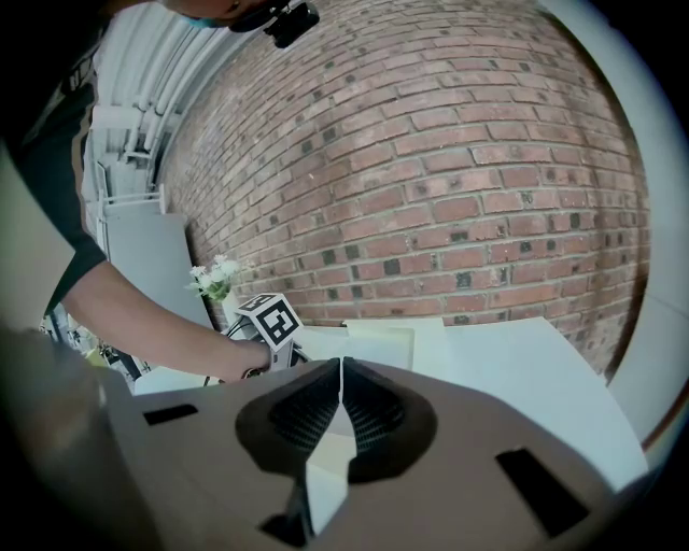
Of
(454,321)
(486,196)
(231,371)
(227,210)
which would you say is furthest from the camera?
(227,210)

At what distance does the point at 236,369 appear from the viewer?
0.175 meters

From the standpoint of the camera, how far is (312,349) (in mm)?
414

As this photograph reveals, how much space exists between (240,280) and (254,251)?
0.673ft

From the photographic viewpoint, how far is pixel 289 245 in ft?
1.749

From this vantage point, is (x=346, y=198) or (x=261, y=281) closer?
(x=346, y=198)

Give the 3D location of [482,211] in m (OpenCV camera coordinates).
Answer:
(0.319, -0.153, 0.293)

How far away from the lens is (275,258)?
57.6cm

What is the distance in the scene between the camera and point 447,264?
35.9cm

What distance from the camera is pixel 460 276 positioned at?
1.153 ft

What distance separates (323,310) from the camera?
54.6 centimetres

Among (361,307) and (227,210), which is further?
(227,210)

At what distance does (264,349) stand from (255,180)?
0.610m

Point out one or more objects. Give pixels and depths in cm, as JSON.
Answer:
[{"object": "folder", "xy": [382, 345], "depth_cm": 36.8}]

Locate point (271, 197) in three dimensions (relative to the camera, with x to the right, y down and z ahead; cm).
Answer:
(-25.5, -28.1, 50.9)

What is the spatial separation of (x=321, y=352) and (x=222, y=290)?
393 millimetres

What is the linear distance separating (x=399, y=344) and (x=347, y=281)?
230 mm

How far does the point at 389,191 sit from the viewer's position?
1.206 ft
